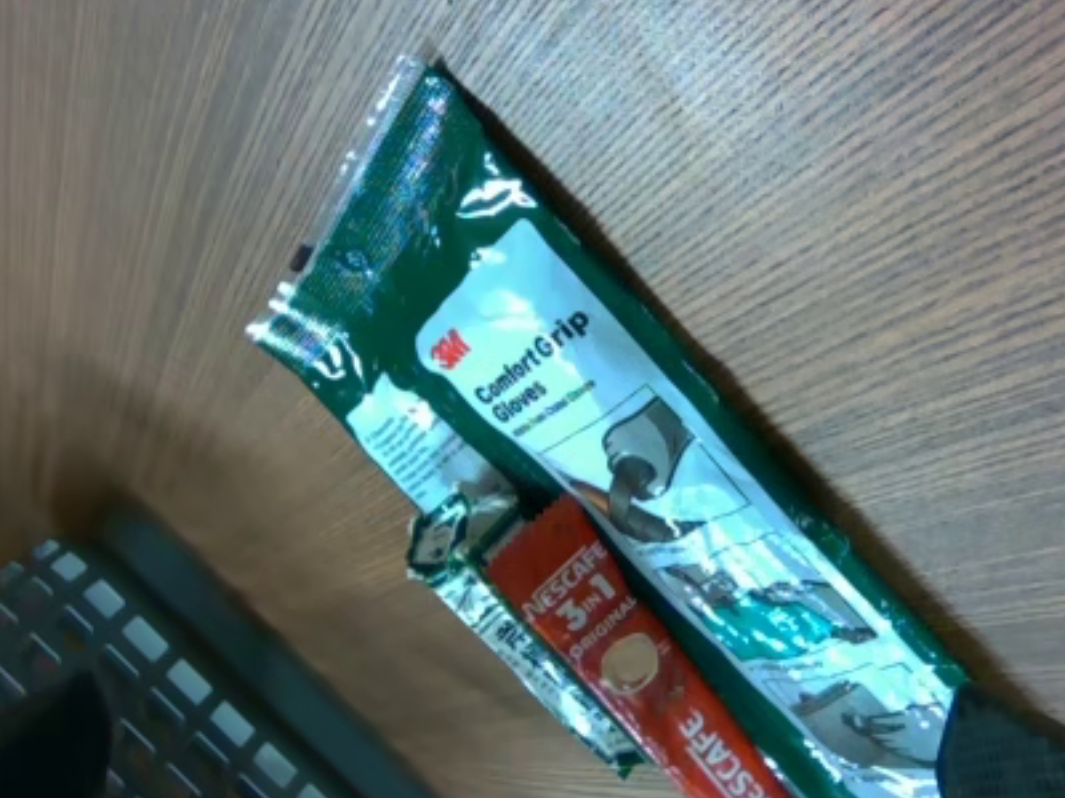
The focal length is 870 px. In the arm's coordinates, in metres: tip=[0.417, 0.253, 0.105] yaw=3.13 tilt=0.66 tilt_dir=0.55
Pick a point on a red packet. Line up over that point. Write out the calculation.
Red packet: at (552, 570)
Where the gripper would land: (856, 243)
Gap right in the image: about -0.048 m
Gap up in the image: about -0.109 m
Image right, in the arm's axes = (cos(yaw), sin(yaw)) = (cos(3.13), sin(3.13)) = (-1.000, 0.012)
Image up, in the arm's axes = (-sin(yaw), cos(yaw)) = (-0.012, -1.000)
Move = gap right * image right + gap up * image up = -0.048 * (-1.000, 0.012) + (-0.109) * (-0.012, -1.000) = (0.049, 0.108) m
Target = tip + move = (0.417, 0.253) + (0.049, 0.108) = (0.466, 0.361) m
Length of the move = sqrt(0.049^2 + 0.108^2) = 0.119 m
Lined up to begin with (within 0.02 m)? 0.119 >= 0.02, so no
